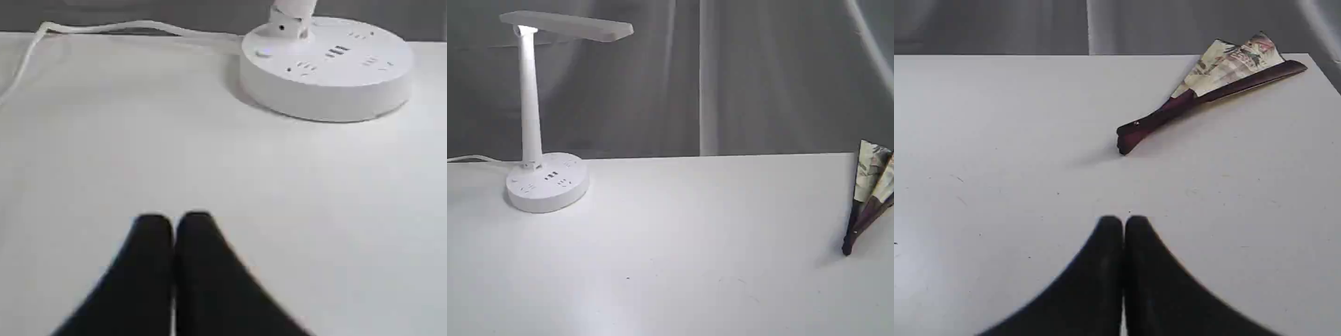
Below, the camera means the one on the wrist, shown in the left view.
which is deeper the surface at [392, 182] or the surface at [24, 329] the surface at [392, 182]
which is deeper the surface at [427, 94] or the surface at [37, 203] the surface at [427, 94]
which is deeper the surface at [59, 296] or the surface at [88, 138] the surface at [88, 138]
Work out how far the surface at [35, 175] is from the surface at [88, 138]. 61 mm
